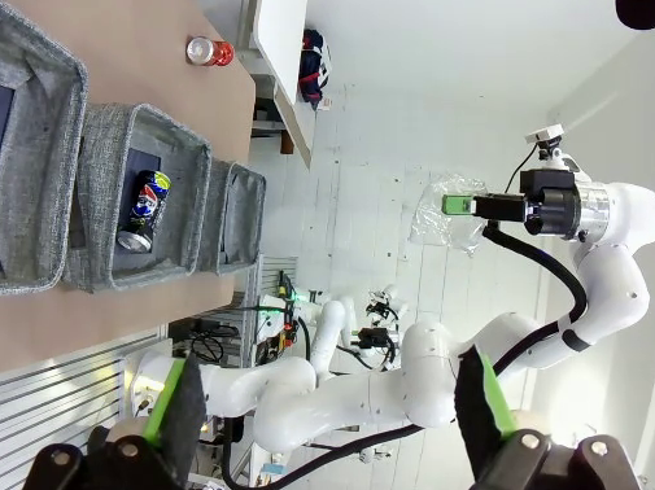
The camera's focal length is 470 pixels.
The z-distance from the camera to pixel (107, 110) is 0.48 metres.
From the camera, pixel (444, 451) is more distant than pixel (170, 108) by 2.56 metres.
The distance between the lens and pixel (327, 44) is 2.94 metres.
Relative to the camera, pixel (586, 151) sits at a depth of 2.74 metres.
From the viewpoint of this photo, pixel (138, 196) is 0.63 metres away.
